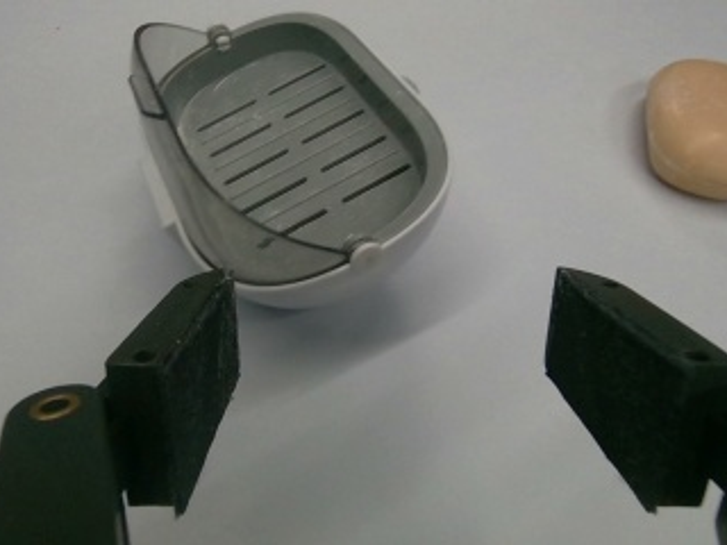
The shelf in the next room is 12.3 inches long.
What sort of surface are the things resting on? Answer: A plain, pale, smooth surface
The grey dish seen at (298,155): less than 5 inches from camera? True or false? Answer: False.
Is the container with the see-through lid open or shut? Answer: Open
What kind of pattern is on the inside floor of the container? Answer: It has rows of narrow, parallel slots cut into it.
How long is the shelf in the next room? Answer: 12.3 inches
